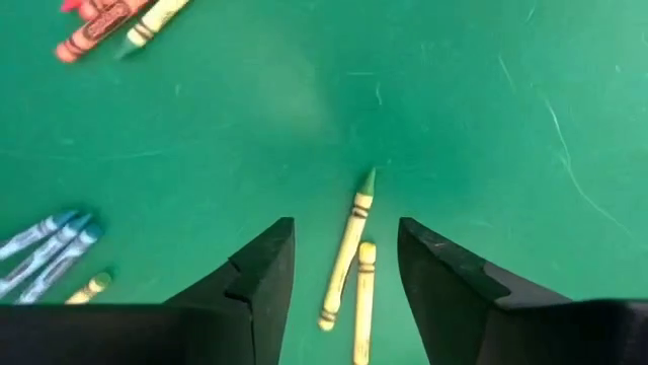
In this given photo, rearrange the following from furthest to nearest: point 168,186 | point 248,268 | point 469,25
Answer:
point 168,186 > point 469,25 > point 248,268

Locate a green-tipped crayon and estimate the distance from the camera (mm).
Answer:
(348, 252), 172 mm

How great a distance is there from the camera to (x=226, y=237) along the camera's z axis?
0.602ft

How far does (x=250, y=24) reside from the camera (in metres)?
0.162

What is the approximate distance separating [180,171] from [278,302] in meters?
0.126

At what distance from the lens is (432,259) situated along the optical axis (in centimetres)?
8.1

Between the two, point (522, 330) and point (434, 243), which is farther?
point (434, 243)

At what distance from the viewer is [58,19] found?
0.565ft

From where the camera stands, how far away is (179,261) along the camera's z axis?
18.9 cm

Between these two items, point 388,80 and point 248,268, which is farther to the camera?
point 388,80

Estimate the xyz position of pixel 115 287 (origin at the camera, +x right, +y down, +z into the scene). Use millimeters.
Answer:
(-124, 65, 198)

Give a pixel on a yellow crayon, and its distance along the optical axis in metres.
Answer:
(361, 298), 0.173 metres

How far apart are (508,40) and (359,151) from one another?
8.5 cm

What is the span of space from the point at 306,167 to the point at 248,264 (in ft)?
0.333

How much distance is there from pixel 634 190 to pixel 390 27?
139 mm

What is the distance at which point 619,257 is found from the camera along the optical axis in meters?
0.160

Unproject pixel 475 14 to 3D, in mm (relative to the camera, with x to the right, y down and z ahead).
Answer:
(71, -76, 149)

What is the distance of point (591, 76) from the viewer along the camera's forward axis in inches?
5.83

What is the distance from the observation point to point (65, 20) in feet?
0.564
